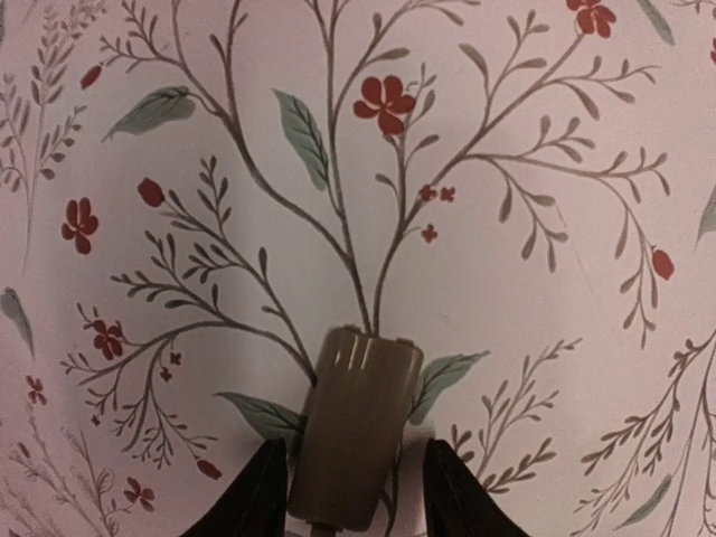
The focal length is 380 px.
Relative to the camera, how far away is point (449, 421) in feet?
0.307

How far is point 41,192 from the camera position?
0.096 meters

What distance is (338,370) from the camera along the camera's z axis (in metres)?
0.088

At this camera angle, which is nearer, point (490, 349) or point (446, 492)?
point (446, 492)

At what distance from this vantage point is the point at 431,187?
9.0 cm

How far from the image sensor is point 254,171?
0.301ft

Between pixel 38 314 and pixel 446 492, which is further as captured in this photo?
pixel 38 314

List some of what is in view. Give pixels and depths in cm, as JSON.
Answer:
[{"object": "small flat grey cover plate", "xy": [356, 425], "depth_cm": 8.7}]

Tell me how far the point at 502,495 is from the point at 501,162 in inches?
3.74

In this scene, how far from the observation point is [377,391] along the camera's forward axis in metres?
0.088

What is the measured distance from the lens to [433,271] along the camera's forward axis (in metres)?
0.091

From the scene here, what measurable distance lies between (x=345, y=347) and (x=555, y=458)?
7.3cm

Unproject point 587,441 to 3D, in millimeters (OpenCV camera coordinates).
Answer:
(70, 54, 92)

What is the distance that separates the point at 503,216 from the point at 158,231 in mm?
90

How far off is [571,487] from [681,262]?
78 mm

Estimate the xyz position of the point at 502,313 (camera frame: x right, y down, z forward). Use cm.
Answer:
(3.7, 1.3, 9.1)

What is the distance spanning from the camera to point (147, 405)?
9.9cm

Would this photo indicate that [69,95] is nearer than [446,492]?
No
